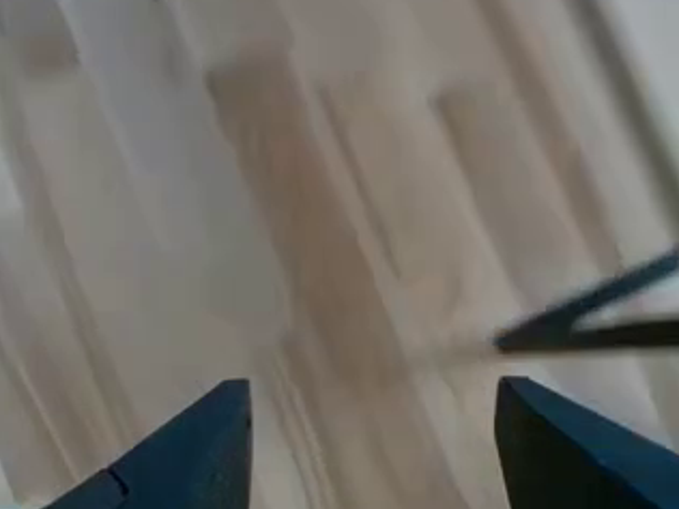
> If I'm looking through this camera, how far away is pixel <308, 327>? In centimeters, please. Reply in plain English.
From where the picture was taken, pixel <308, 327> is about 29.3 cm away.
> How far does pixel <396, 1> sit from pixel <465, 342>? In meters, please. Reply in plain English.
Taking depth into account, pixel <465, 342> and pixel <396, 1> are 0.159 m apart.
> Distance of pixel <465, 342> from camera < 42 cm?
Yep.
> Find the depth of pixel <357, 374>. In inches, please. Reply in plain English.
In this image, the depth of pixel <357, 374> is roughly 11.6 in.
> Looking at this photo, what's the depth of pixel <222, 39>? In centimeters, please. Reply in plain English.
The camera sees pixel <222, 39> at a depth of 30.6 cm.
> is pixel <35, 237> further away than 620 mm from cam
Nope.
